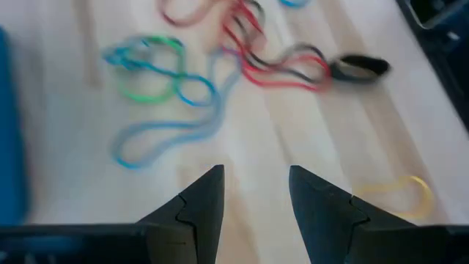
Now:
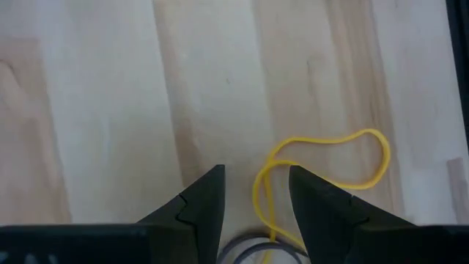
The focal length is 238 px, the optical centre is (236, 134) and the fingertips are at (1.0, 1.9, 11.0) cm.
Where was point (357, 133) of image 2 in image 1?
[402, 180]
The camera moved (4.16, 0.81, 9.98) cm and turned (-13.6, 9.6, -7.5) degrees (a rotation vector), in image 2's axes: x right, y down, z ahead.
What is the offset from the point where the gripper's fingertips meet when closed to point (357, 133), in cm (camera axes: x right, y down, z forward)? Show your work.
Same point in image 1: (402, 180)
Lens distortion: small, but there's too little parallax to triangulate reliably
Depth by eye ≈ 13.2 cm
Right of the camera = (x - centre x) × depth / focal length = (357 - 236) × 13.2 / 238 = 6.7 cm
Down from the camera = (y - centre y) × depth / focal length = (133 - 134) × 13.2 / 238 = -0.1 cm
From the fingertips = (right, down, depth) - fingertips = (6.7, -0.1, 13.2) - (1.0, 1.9, 11.0) = (5.7, -2.0, 2.2) cm
Between the fingers? no
